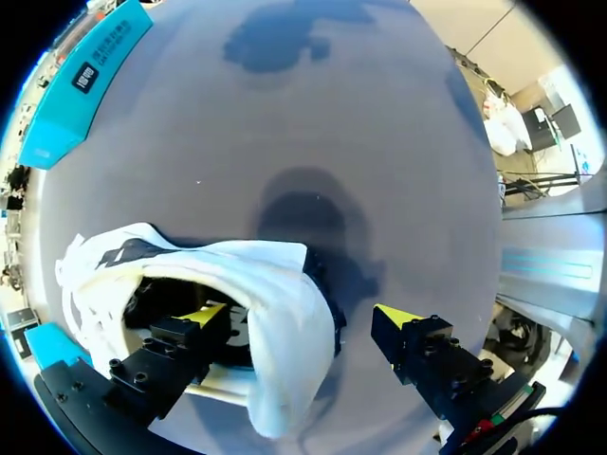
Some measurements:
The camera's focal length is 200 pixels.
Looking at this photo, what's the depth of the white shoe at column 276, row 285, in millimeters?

83 millimeters

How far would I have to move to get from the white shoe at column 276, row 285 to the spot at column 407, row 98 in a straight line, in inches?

9.1 inches

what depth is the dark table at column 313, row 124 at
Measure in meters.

0.163 meters

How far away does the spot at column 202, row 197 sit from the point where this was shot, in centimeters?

16.1 centimeters

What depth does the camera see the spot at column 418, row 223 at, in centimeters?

16.4 centimeters

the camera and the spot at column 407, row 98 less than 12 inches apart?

yes

